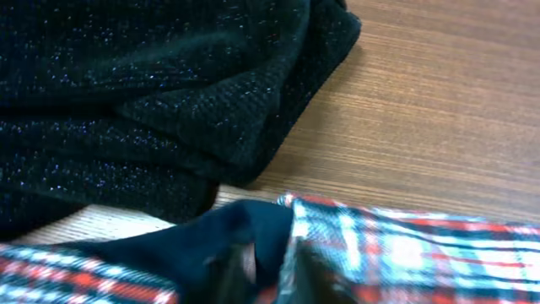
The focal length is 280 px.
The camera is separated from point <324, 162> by 19cm.
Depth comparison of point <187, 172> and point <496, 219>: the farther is point <496, 219>.
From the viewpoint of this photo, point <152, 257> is 16cm away.
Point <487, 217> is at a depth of 18cm.
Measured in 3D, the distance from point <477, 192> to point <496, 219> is 2cm.
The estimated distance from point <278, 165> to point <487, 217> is 14cm.
